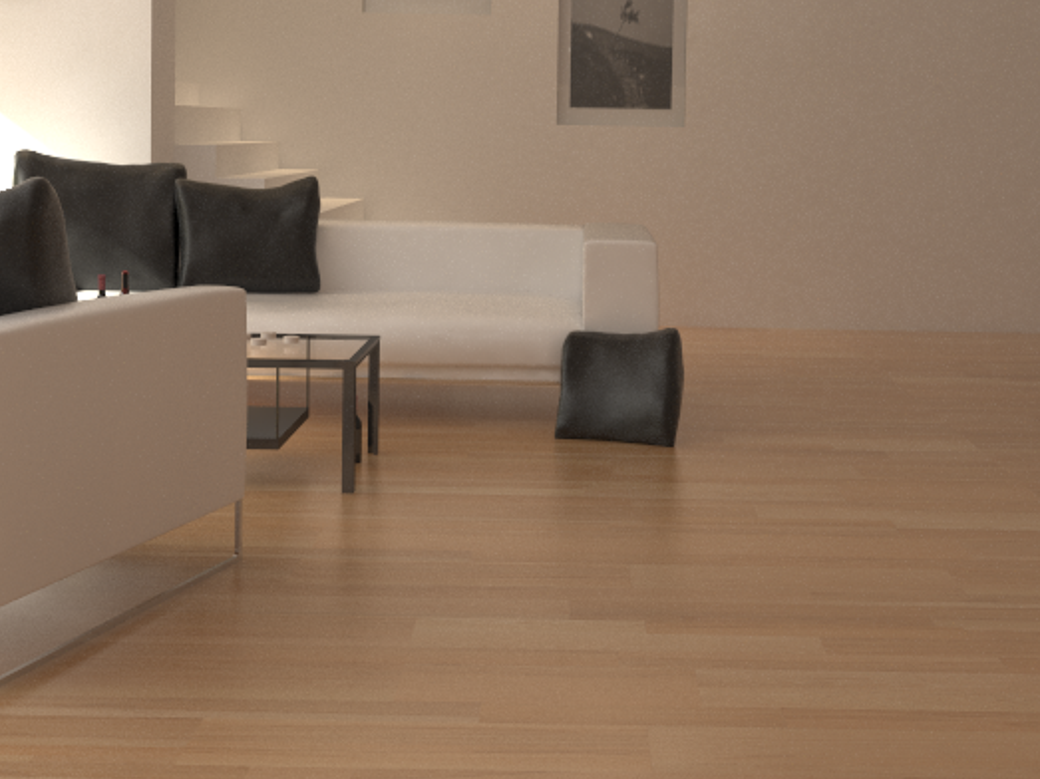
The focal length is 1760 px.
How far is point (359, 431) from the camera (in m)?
6.12
